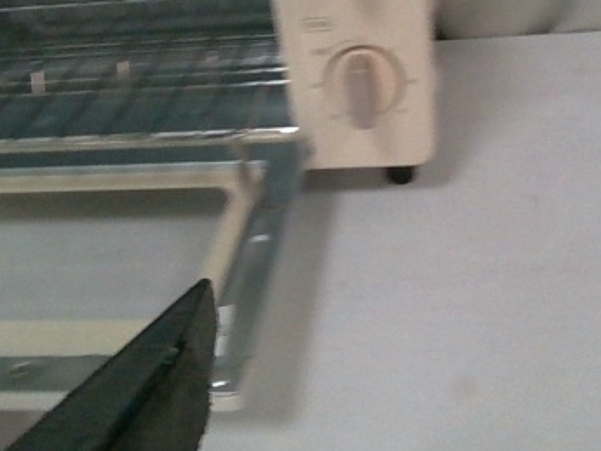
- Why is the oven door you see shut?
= It isn't shut; the door is open.
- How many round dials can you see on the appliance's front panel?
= I can see one round dial on the panel.
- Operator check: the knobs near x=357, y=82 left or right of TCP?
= left
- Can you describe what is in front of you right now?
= A pale toaster oven stands on a light-coloured surface, with its glass door hanging open and a wire rack inside. A control panel is to the right of the opening, and a dark gripper part reaches in from the bottom left. The picture is somewhat blurry.
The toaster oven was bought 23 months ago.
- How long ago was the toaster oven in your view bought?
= The toaster oven was bought 23 months ago.
